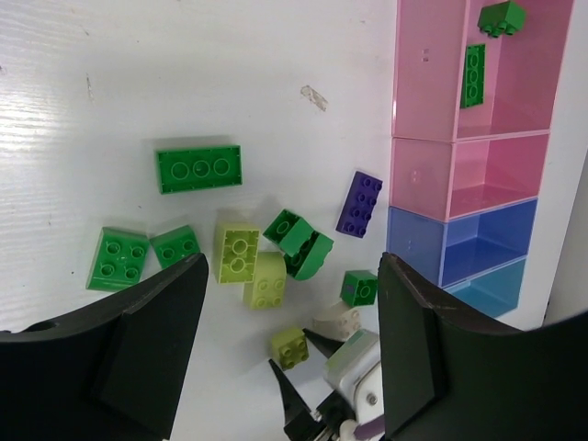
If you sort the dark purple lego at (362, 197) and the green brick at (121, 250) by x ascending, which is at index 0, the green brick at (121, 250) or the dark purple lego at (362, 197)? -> the green brick
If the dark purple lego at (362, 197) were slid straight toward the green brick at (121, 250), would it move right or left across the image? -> left
